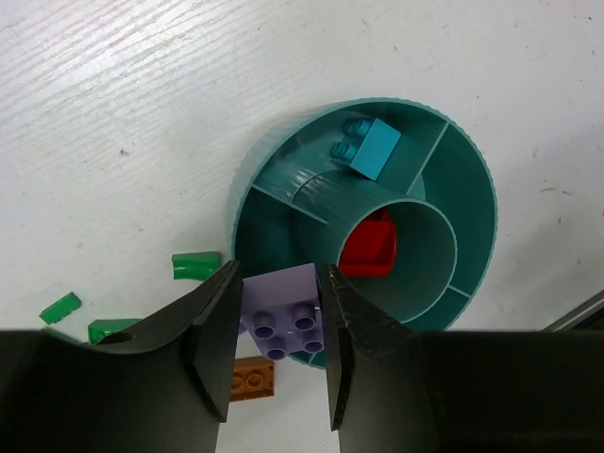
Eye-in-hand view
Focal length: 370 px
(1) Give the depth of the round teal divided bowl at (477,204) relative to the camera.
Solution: 215mm
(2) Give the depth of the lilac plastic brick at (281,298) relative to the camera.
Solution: 142mm
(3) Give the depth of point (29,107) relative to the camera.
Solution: 220mm
